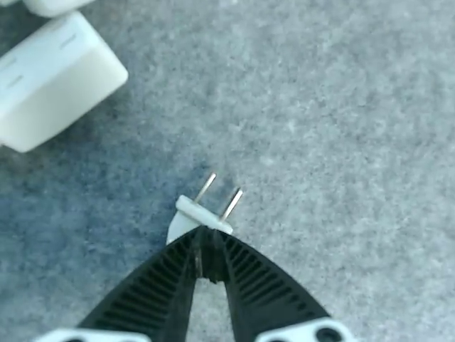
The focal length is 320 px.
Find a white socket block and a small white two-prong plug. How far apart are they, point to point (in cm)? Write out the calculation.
White socket block: at (64, 69), depth ≈ 10.6 cm
Small white two-prong plug: at (192, 215), depth ≈ 13.1 cm
Difference in the image plane ≈ 6.5 cm
Depth difference = 13.1 - 10.6 = 2.5 cm
Straight-line distance = √(difference in the image plane² + depth difference²) = √(6.5² + 2.5²) = 7.0 cm
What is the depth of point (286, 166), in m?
0.139
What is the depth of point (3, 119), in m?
0.104
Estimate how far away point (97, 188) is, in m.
0.133
